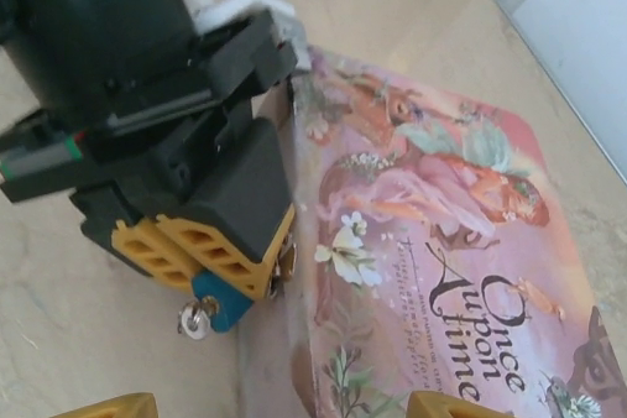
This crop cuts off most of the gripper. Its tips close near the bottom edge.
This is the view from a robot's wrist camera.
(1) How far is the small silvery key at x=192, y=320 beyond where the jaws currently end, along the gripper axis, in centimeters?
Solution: Roughly 7.9 cm ahead of the tips.
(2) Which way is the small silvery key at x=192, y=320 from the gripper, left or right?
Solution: Easy: left.
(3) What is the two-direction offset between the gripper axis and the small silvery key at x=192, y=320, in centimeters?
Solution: Move 3.4 cm left and 3.6 cm down.
